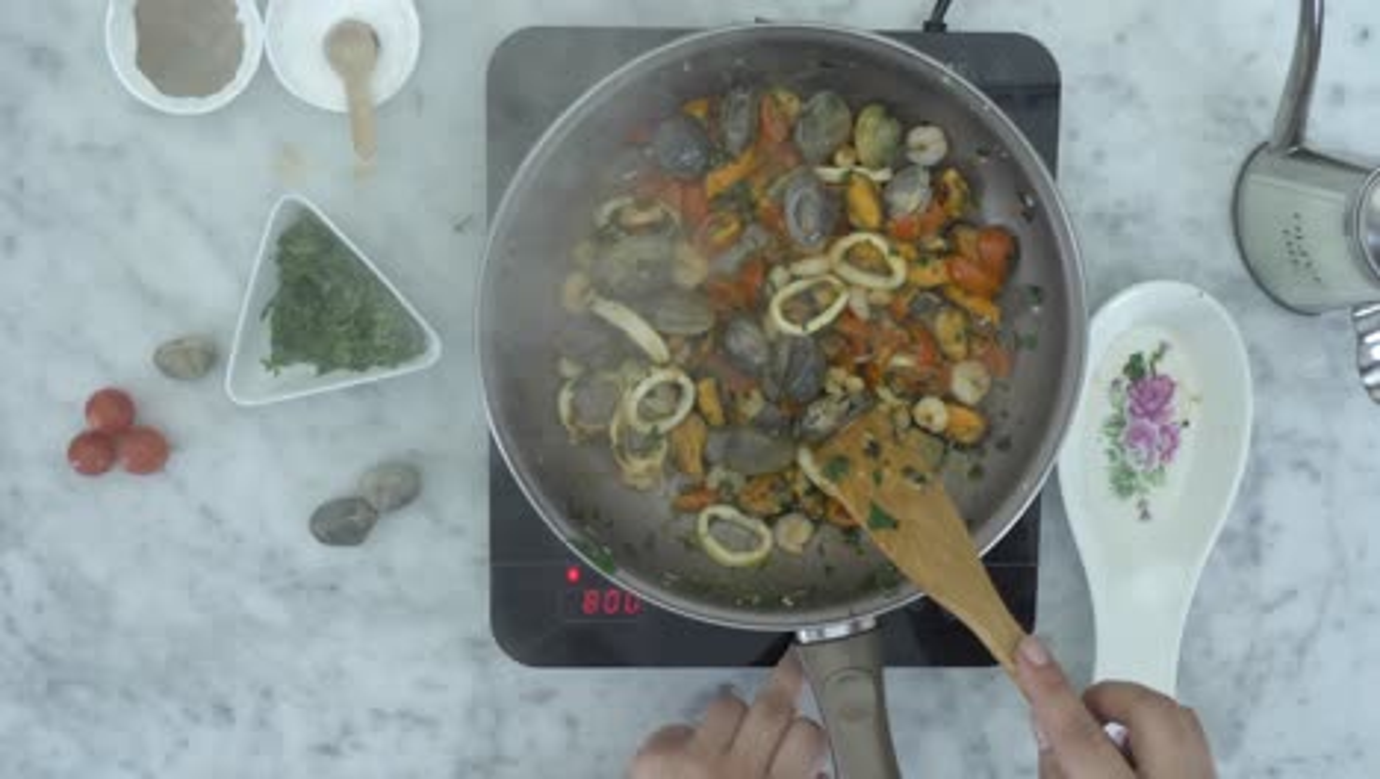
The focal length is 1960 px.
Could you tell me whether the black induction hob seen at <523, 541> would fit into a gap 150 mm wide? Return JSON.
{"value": false}

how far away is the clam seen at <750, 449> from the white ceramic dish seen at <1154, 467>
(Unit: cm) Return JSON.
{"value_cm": 23.7}

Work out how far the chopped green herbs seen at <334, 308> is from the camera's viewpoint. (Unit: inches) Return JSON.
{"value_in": 39.8}

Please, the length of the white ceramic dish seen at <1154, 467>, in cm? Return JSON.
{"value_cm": 21.9}

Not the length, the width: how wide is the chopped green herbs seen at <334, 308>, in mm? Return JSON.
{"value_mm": 87}

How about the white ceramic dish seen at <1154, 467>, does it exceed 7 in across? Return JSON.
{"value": false}

